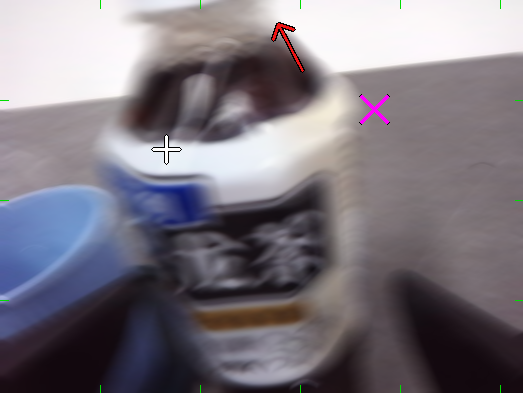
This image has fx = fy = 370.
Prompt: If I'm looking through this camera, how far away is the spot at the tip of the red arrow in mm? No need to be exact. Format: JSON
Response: {"answer_mm": 521}

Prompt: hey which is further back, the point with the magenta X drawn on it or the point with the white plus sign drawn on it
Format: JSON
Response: {"answer": "point with the magenta X drawn on it"}

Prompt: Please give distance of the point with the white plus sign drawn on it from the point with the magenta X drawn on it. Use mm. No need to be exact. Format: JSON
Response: {"answer_mm": 422}

